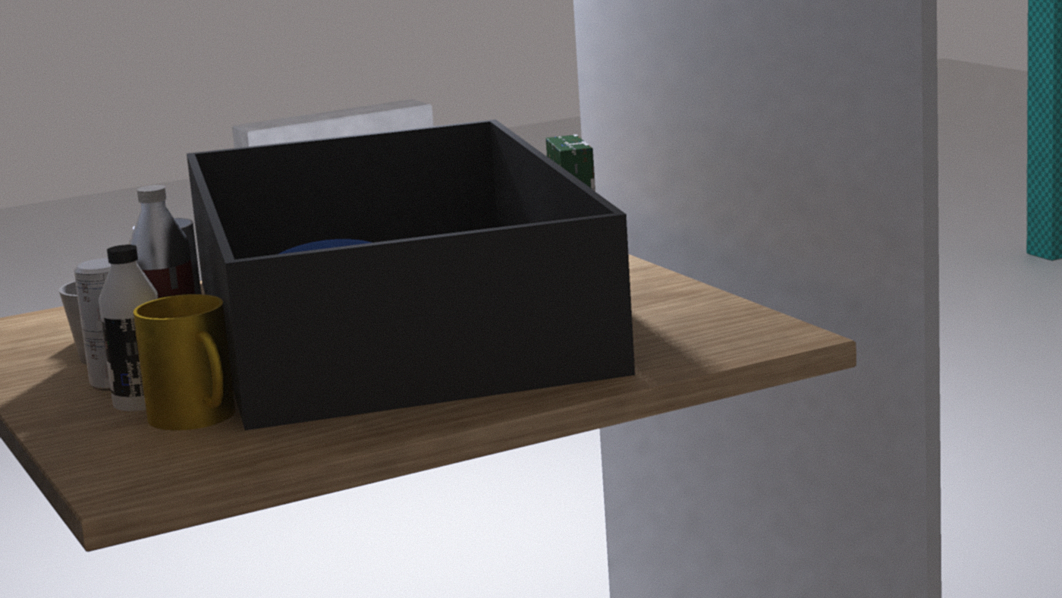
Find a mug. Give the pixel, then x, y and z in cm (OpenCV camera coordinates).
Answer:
[184, 362], at (-33.9, 6.2, 182.2)

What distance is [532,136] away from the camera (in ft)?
22.941

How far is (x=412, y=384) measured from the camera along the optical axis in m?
1.856

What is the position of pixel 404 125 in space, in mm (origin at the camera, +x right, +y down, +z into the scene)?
(-357, -490, 5268)

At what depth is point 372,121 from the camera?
522.1 cm

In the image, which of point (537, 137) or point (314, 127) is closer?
point (314, 127)

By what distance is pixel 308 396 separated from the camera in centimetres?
183.4

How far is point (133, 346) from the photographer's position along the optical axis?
6.205 feet

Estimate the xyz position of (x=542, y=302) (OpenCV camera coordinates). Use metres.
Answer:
(0.012, 0.003, 1.868)

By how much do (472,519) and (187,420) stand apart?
1633 mm

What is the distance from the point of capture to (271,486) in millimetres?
1700

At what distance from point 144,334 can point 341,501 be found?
1.771m

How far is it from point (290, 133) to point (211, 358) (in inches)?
132.93

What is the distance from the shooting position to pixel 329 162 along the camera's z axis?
2382mm

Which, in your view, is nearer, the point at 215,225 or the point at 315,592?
the point at 215,225

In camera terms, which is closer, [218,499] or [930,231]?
[218,499]

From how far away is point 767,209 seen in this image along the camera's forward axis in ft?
7.329

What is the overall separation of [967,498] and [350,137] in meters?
1.526
